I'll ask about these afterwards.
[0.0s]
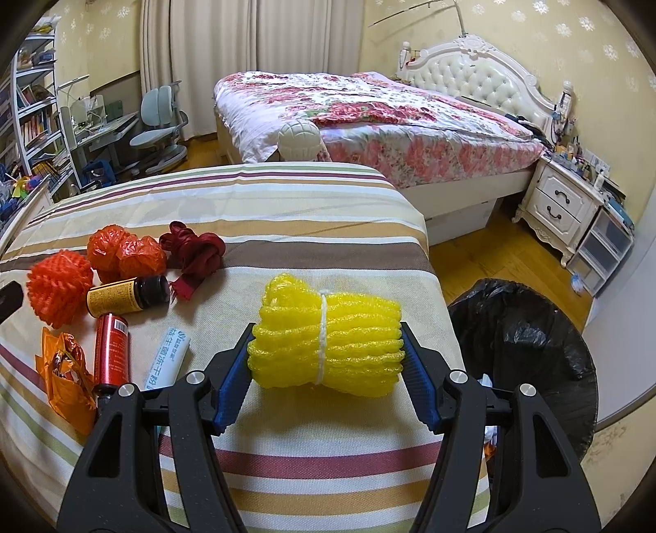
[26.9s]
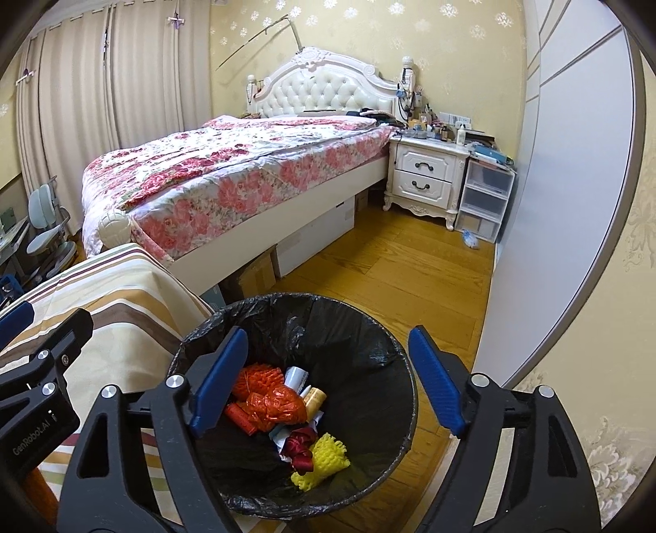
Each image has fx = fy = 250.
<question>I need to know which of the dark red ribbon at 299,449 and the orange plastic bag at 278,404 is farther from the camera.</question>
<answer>The orange plastic bag</answer>
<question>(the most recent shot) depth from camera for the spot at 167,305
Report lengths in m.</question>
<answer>Around 0.293 metres</answer>
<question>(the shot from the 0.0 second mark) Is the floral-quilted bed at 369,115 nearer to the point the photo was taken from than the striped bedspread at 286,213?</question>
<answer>No</answer>
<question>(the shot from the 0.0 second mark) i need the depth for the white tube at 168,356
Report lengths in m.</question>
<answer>Around 0.111 metres</answer>
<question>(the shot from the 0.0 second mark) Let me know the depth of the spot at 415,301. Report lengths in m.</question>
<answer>Around 0.165 metres</answer>
